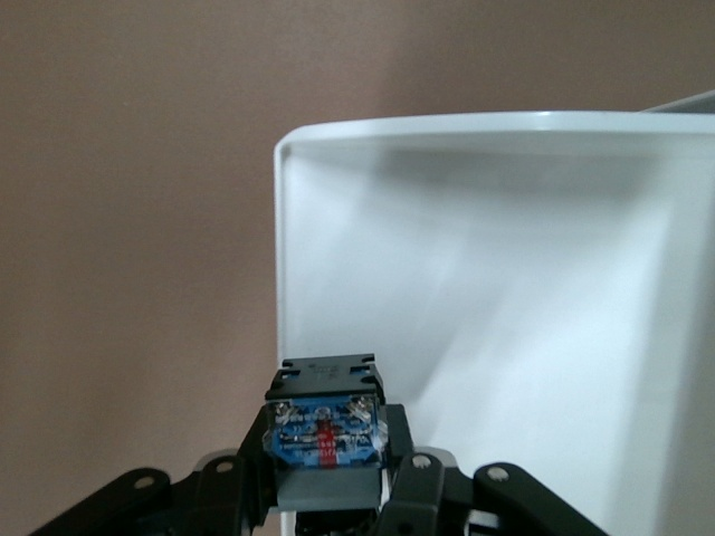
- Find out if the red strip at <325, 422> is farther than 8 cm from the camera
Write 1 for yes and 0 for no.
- 1
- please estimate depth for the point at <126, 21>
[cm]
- 27.7 cm
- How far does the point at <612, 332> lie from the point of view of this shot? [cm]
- 17.5 cm
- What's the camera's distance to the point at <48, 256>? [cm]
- 30.3 cm
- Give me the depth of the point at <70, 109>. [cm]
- 28.5 cm
